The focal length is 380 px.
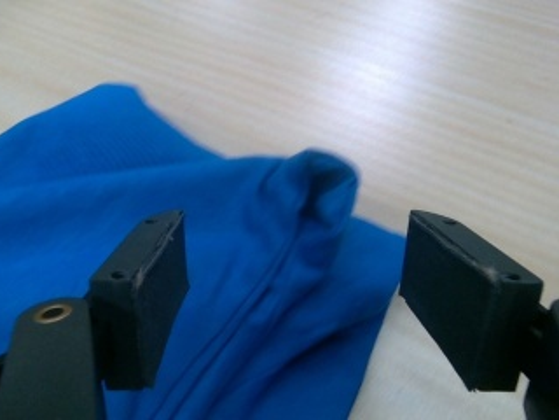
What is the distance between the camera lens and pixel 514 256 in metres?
0.158

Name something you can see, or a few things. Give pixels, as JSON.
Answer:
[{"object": "cloth", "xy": [310, 188]}]

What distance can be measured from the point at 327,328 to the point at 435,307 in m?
0.038

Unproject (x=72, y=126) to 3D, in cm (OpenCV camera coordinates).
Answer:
(-9.5, -3.8, 16.9)

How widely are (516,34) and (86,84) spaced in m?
0.269

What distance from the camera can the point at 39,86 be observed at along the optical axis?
0.194 meters

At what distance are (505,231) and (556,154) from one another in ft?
0.203

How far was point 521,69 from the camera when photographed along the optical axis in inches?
9.17

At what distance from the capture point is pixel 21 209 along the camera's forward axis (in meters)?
0.139

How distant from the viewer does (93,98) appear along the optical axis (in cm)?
18.0

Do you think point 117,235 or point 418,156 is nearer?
point 117,235

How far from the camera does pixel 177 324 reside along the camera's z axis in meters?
0.111

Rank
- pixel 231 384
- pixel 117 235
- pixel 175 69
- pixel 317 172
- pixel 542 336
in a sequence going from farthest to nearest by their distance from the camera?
pixel 175 69 > pixel 317 172 > pixel 117 235 > pixel 231 384 > pixel 542 336

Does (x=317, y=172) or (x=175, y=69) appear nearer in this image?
(x=317, y=172)

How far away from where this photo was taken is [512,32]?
256mm

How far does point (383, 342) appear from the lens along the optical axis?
134mm

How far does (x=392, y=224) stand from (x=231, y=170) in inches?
2.80

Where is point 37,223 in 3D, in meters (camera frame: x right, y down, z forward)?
(-0.092, 0.005, 0.138)
